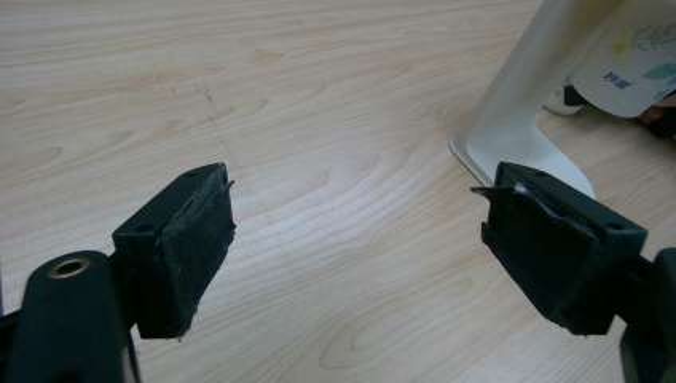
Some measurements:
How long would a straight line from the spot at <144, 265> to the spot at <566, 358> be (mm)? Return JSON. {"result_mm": 274}
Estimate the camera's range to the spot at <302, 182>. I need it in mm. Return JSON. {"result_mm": 280}
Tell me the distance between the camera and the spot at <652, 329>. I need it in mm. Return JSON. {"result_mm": 62}
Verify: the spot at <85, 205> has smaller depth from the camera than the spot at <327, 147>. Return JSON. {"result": true}
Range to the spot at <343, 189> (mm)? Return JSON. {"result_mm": 284}
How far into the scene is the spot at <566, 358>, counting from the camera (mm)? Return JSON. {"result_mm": 235}
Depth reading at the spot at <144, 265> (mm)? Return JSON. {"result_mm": 70}
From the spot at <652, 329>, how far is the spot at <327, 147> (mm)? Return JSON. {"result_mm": 261}
